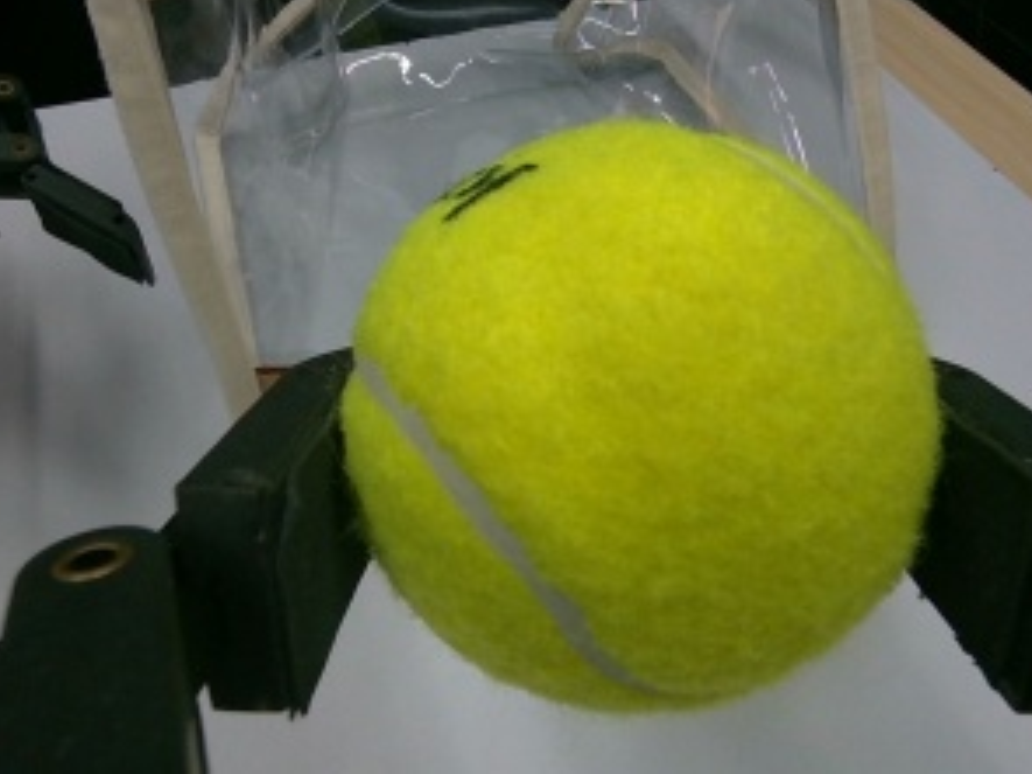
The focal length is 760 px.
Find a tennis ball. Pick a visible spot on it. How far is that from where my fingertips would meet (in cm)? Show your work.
Where the fingertips would meet: at (618, 397), depth: about 11.2 cm
Tennis ball: at (645, 418), depth: about 6.5 cm
Ahead = object depth - fingertip depth = 6.5 - 11.2 = -4.7 cm
Right of the fingertips: about -0.1 cm
Down from the fingertips: about -0.1 cm
Straight-line distance = sqrt(ahead^2 + right^2 + down^2) = sqrt((-4.7)^2 + (-0.1)^2 + (-0.1)^2) = 4.7 cm
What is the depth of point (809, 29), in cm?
28.8
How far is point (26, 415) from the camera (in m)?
0.276
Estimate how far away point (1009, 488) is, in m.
0.074
